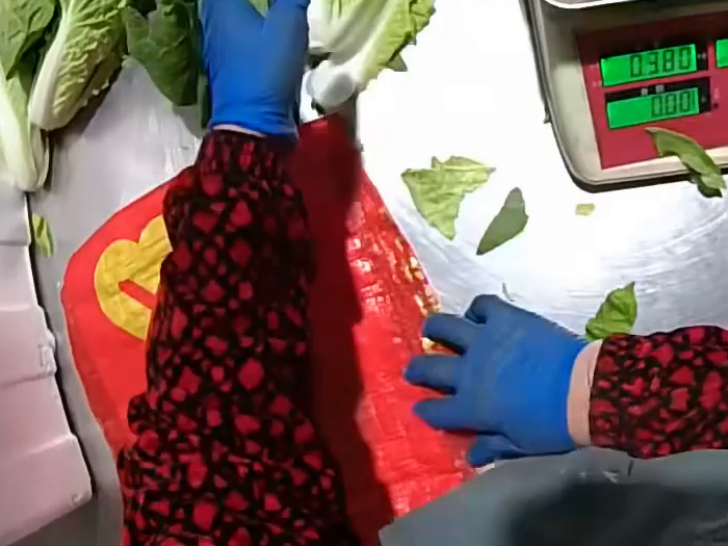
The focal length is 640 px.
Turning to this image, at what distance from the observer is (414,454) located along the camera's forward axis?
48.0 centimetres

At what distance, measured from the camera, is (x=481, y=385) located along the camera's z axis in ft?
1.326

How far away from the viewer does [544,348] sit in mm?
385

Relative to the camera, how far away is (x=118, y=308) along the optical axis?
542 mm

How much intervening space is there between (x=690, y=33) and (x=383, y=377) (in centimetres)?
32.9

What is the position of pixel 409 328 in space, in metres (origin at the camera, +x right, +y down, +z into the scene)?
(0.034, 0.041, 0.480)

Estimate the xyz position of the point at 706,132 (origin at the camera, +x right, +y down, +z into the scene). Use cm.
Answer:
(23.0, -9.6, 38.3)

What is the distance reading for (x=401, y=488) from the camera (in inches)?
18.91

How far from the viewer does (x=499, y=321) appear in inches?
16.35

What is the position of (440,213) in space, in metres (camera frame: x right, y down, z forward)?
(0.056, -0.044, 0.470)

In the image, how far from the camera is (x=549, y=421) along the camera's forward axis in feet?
1.205

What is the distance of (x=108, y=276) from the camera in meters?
0.543

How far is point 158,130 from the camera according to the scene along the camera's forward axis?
0.551 meters
